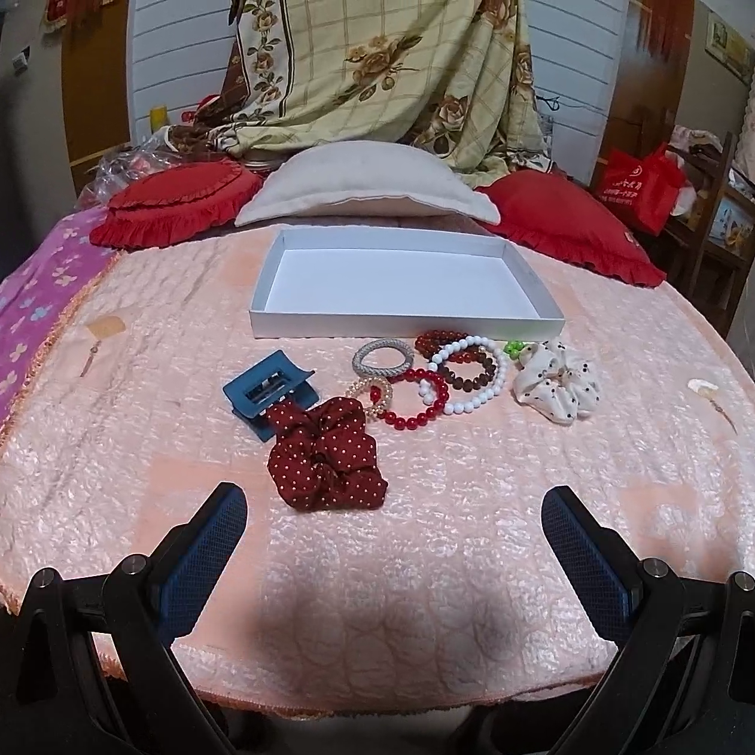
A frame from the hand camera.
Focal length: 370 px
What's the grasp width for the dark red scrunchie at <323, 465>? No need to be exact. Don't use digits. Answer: seventy-two millimetres
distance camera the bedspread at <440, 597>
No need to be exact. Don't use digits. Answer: two hundred four millimetres
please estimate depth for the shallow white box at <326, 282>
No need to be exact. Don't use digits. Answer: four hundred thirty millimetres
